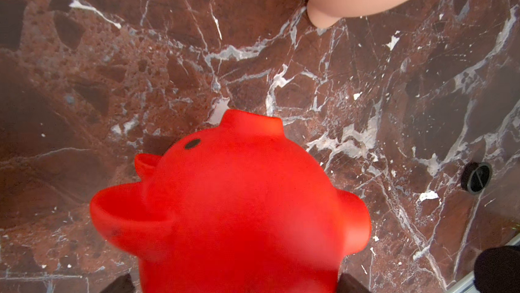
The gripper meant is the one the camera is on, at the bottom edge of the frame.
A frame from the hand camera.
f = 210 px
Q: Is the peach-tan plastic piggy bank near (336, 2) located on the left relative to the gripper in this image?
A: no
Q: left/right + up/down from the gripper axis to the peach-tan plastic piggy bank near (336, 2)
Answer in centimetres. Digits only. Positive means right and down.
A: [5.7, -11.3]
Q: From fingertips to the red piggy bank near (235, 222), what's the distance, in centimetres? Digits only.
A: 4.0
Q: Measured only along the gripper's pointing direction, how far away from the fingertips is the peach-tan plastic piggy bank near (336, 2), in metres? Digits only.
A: 0.078
